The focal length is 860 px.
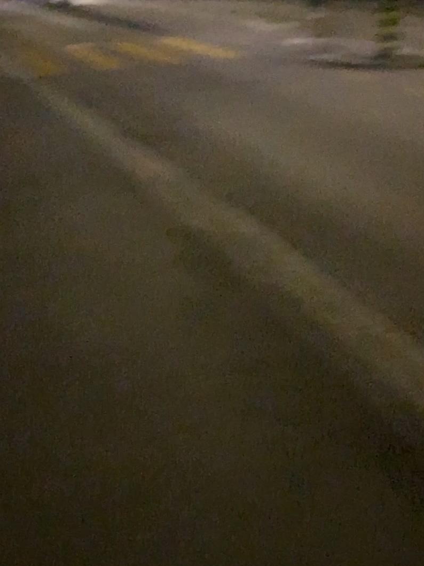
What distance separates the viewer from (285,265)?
15.9 ft

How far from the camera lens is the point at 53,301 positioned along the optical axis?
412 cm

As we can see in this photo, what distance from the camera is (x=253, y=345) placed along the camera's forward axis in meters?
3.75

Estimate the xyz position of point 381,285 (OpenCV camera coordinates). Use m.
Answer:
(0.91, 0.01, 4.62)

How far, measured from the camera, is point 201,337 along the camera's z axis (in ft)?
12.5

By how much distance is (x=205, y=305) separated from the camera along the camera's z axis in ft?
13.8

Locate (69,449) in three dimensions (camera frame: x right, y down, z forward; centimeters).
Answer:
(-47, 55, 285)

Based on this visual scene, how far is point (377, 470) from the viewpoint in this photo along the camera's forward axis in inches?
110

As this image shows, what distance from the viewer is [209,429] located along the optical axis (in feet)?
9.91

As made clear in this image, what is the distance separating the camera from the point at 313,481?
2.72 meters

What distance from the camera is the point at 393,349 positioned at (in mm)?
3845
